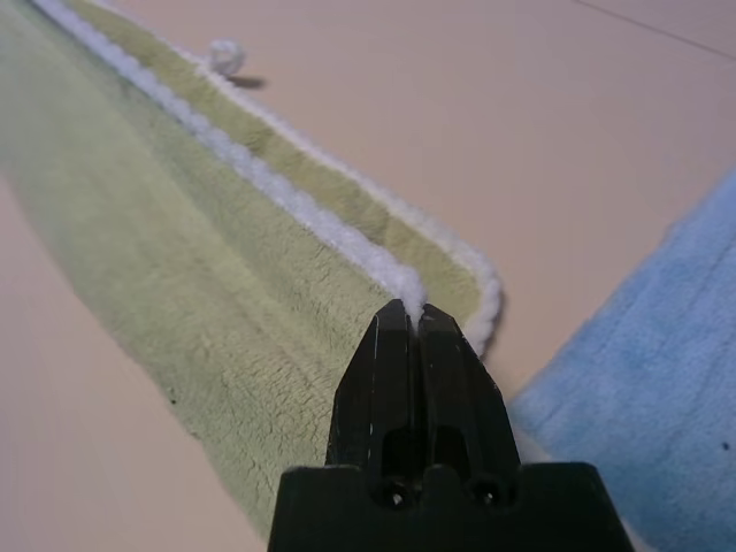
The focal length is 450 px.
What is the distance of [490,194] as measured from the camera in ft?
0.726

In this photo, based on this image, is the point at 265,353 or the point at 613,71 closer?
the point at 265,353

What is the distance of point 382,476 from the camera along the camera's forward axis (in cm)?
7.0

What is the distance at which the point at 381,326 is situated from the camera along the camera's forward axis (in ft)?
0.360

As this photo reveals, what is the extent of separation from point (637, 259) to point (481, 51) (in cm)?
17.6

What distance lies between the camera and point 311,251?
16.4cm

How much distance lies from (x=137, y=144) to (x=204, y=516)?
0.166 metres

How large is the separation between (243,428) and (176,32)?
0.965 ft

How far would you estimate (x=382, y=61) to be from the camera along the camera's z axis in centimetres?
29.0

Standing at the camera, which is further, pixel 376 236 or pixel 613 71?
pixel 613 71

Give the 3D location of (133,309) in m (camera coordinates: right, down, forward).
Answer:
(-0.084, 0.013, 0.167)

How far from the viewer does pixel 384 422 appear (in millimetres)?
81

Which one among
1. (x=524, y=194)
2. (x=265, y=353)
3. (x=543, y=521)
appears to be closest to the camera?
(x=543, y=521)

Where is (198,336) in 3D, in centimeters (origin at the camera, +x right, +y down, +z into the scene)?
(-5.7, 2.1, 15.7)

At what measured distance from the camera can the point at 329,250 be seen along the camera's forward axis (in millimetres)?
163

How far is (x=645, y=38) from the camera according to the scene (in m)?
0.300

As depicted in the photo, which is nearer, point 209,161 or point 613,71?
point 209,161

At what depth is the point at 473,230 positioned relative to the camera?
20.9cm

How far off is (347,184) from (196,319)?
7.9 cm

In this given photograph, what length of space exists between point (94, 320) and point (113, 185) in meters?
0.063

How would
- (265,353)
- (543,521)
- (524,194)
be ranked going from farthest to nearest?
(524,194)
(265,353)
(543,521)

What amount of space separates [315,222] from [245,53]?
0.189 metres

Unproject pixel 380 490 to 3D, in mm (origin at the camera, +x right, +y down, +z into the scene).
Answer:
(3, 32, 67)
